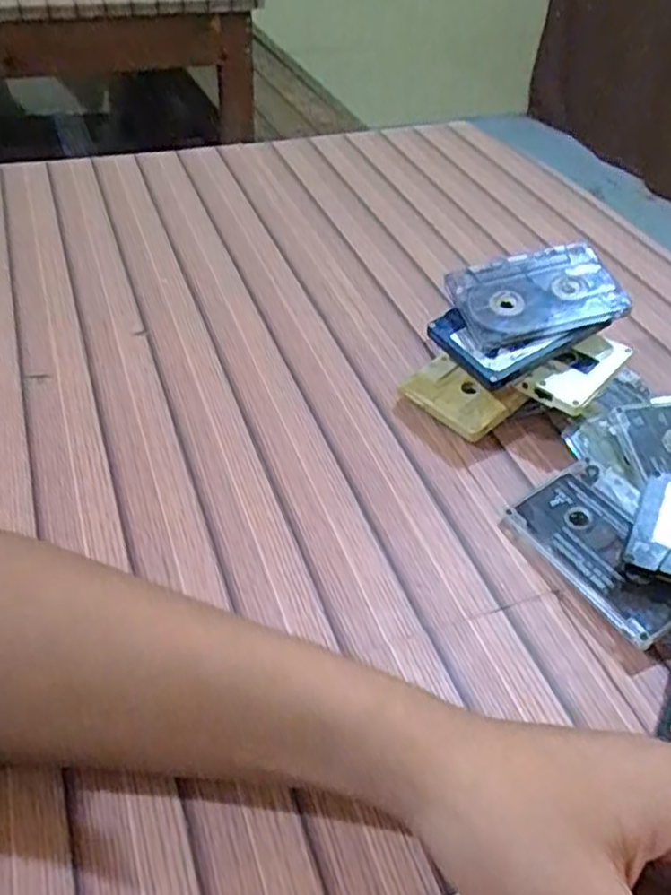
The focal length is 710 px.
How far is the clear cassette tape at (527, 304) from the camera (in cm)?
44.1
